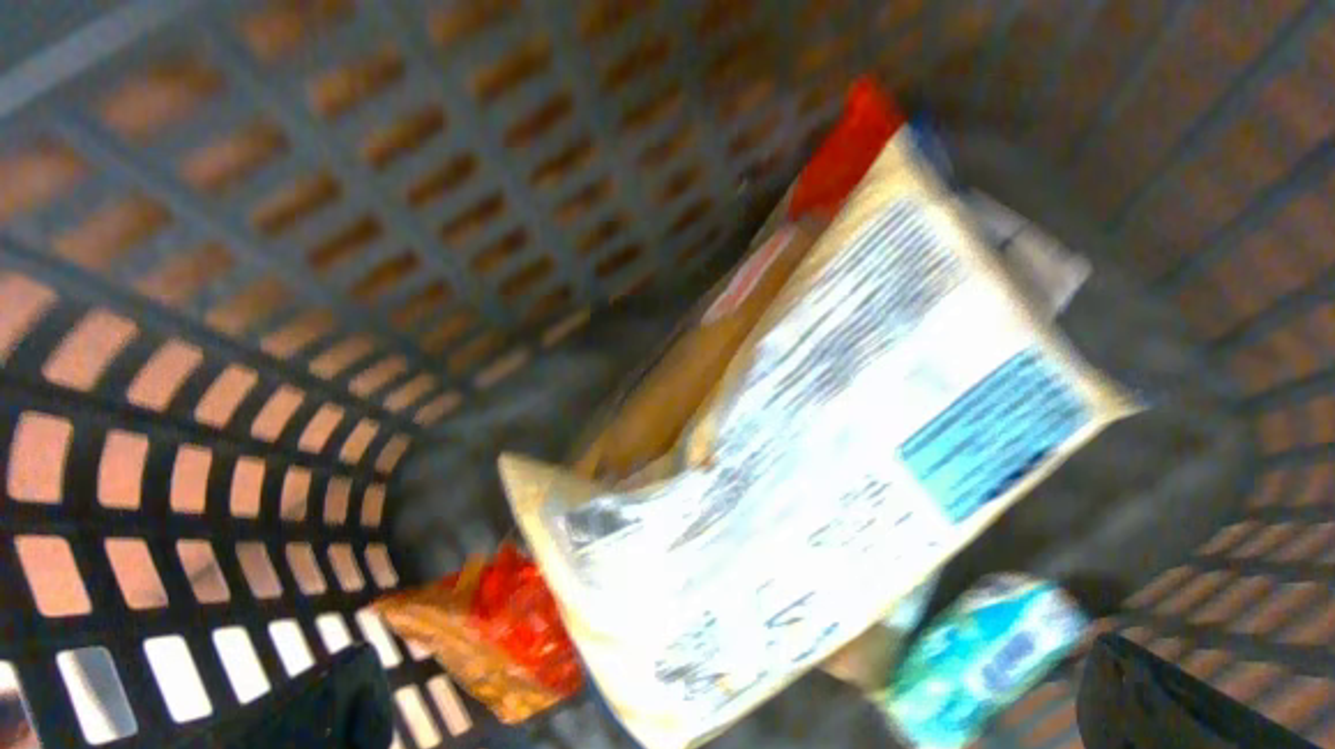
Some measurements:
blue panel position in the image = <992, 439>
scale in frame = no
